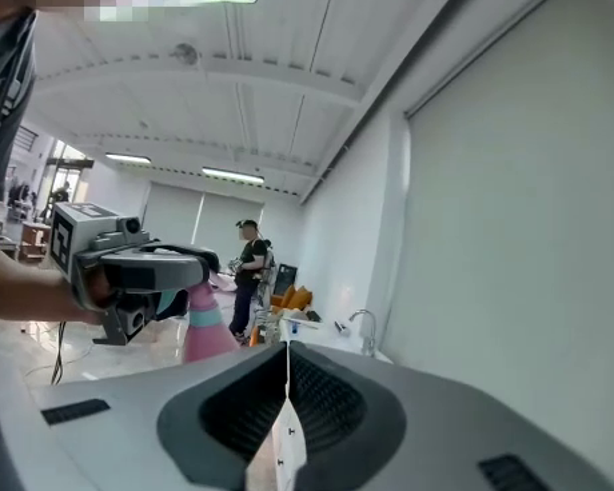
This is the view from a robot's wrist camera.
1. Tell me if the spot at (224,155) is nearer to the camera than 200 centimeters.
No.
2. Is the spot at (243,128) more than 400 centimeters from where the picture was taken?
No.
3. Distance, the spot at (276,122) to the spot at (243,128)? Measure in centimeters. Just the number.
53.3
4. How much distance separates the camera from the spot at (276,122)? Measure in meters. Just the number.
2.306
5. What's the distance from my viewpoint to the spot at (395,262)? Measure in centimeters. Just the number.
134.3
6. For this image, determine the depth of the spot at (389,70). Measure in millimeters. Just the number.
1158
